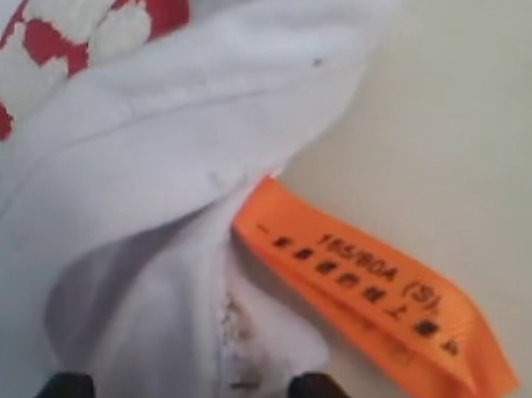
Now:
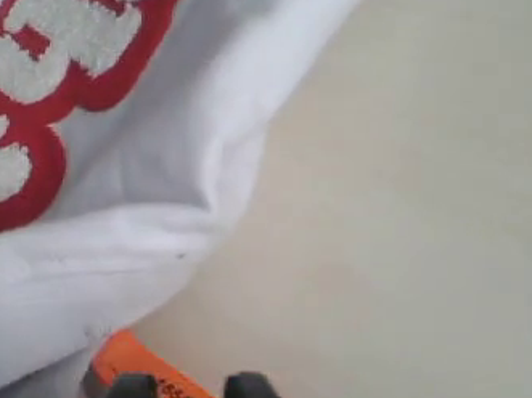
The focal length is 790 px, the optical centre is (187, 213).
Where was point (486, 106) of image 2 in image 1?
out of view
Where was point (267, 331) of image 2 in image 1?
[454, 162]
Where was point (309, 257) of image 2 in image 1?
[504, 58]
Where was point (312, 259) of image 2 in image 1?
[508, 59]
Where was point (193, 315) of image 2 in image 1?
[356, 159]
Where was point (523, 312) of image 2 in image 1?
out of view
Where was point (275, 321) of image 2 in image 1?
[464, 148]
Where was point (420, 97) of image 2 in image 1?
out of view
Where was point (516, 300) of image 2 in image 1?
out of view
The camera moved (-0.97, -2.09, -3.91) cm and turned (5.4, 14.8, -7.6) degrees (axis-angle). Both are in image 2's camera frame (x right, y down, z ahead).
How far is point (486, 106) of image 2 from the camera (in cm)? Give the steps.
Same point in image 1: out of view, so can't triangulate
Depth ≈ 20.6 cm
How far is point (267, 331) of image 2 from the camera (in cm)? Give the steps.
Same point in image 1: (454, 162)
Lens distortion: small
Without the rotation = (454, 162) rotated by (-5.4, -14.8, 7.6) degrees = (240, 258)
Parallax in y = 258 − 331 = -73 px
Pixels from centre = 258 − 213 = 45 px
Depth = (focal length × move down − pixels from centre × move ahead) / parallax = (790 × (-2.09) − 45 × (-3.91)) / (-73) = (-1651.1 − (-175.95)) / (-73) = -1475.15 / (-73) = 20.2 cm
